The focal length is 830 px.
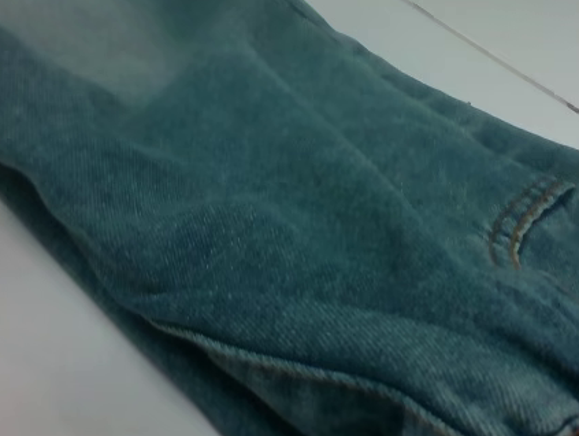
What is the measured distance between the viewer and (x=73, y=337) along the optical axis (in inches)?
8.62

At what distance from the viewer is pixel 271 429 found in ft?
0.688

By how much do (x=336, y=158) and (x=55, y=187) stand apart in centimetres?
9.0

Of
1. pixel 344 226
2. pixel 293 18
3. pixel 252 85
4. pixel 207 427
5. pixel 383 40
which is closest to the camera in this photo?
pixel 207 427

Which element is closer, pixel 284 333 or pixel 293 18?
pixel 284 333

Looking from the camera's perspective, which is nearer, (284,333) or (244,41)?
(284,333)

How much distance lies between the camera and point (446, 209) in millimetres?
277

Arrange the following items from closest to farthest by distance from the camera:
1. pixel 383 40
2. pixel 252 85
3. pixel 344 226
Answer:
pixel 344 226, pixel 252 85, pixel 383 40

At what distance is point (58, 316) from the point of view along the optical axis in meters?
0.223

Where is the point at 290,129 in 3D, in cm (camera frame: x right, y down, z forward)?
(0.0, -3.1, 29.0)

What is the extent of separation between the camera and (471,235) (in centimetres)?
26.7

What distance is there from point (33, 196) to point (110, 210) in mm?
30

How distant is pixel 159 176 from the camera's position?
0.259 metres

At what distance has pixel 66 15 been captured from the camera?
1.115 ft

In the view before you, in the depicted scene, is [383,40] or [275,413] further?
[383,40]

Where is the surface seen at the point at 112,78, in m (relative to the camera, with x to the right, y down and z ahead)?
(-0.065, -0.051, 0.308)

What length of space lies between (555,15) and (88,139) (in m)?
0.364

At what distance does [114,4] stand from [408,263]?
0.618ft

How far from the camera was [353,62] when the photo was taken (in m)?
0.344

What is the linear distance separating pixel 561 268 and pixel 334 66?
12.9cm

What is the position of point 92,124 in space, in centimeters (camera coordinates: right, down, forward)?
(-6.4, -3.1, 27.4)

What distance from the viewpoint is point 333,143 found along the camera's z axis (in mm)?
284
